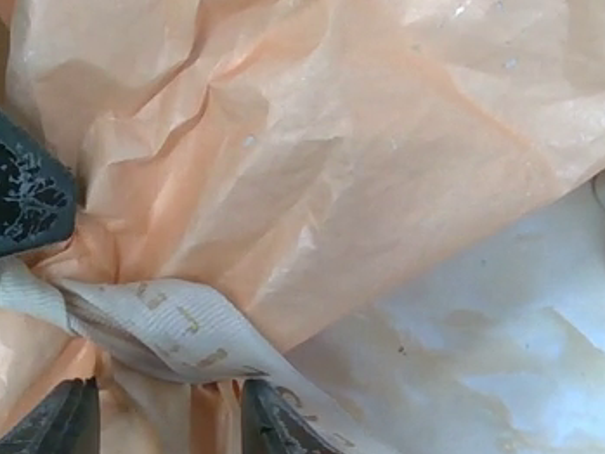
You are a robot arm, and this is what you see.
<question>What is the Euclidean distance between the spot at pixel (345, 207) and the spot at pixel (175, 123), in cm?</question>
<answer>It's about 3.3 cm.</answer>
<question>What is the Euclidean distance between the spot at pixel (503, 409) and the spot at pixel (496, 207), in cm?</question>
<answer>It's about 7.9 cm.</answer>
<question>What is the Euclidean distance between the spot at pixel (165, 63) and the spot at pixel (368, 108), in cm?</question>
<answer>It's about 3.6 cm.</answer>
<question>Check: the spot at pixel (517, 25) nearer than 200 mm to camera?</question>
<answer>yes</answer>
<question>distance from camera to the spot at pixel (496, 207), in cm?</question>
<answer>Around 13.7 cm.</answer>
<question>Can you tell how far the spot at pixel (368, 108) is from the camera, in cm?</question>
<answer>Approximately 12.7 cm.</answer>
